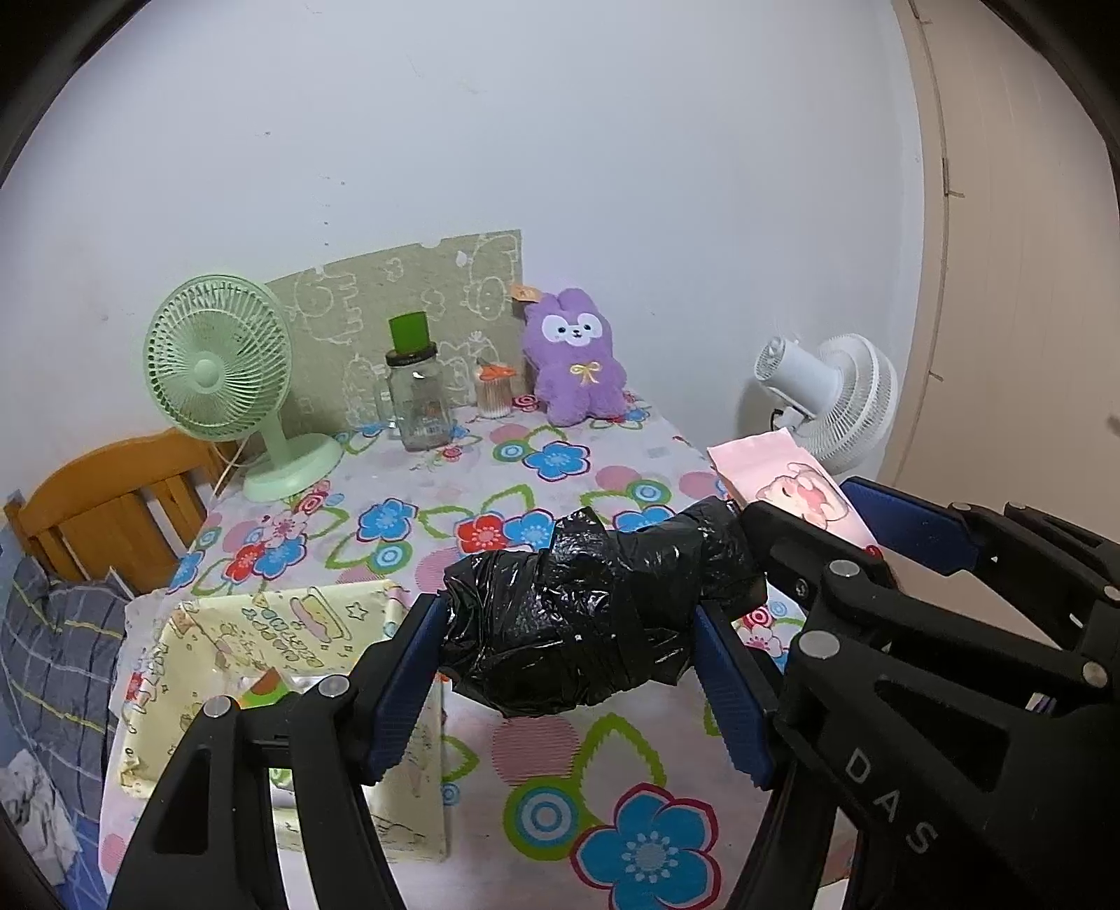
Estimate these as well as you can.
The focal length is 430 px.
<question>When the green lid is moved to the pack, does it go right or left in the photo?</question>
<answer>right</answer>
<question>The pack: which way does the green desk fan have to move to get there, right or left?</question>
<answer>right</answer>
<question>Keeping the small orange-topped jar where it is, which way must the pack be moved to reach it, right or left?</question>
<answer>left</answer>
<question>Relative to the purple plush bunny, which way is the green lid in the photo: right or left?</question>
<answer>left</answer>
